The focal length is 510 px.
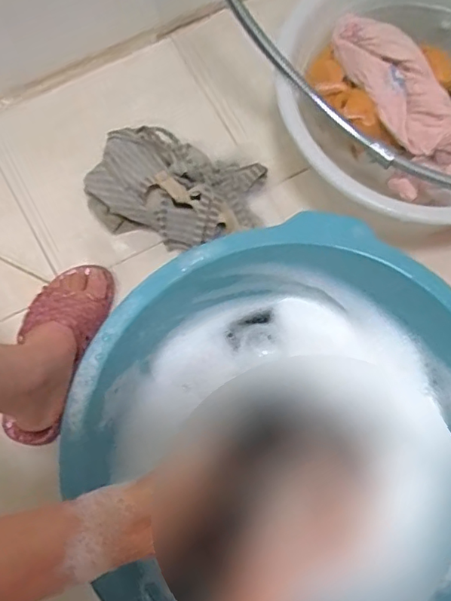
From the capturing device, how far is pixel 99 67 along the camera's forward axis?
0.787 meters

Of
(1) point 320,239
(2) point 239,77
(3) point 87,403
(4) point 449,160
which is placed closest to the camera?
(3) point 87,403

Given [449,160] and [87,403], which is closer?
[87,403]

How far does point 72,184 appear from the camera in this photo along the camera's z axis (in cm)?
71.8

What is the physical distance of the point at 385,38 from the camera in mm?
627

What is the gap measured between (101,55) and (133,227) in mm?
260

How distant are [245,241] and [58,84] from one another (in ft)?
1.545

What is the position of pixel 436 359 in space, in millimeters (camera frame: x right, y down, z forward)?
(217, 60, 501)

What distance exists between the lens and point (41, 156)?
0.742 metres

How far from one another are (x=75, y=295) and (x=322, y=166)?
1.061 ft

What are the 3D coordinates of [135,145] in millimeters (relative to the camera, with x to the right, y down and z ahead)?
(-104, -179, 648)

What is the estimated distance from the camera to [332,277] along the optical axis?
19.93 inches

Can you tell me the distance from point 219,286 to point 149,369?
0.113 meters

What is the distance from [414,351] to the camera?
509 mm

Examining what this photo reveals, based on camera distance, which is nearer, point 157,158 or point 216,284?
point 216,284

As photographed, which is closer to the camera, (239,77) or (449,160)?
(449,160)

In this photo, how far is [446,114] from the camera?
60.8 centimetres

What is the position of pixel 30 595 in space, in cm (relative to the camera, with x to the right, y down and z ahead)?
(-11.6, 17.6, 29.5)

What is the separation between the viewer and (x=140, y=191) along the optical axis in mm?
631

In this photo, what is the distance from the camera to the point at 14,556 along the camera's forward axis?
0.290 m

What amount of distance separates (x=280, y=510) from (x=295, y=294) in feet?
0.853

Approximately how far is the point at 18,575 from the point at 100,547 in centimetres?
4.6

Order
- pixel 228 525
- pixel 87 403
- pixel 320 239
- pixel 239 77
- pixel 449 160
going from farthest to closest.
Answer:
1. pixel 239 77
2. pixel 449 160
3. pixel 320 239
4. pixel 87 403
5. pixel 228 525
